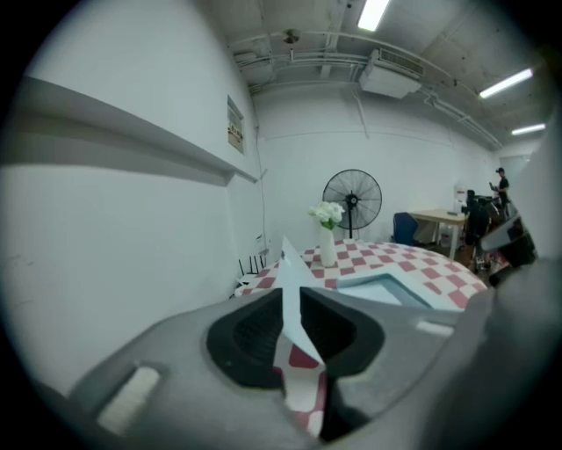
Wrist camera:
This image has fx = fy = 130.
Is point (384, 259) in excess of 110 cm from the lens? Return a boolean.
false

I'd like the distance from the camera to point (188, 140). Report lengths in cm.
53.3 cm

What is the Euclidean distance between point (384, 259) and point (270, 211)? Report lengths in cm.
159.1 cm

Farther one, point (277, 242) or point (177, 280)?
point (277, 242)

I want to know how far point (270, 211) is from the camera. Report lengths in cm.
194.7 cm

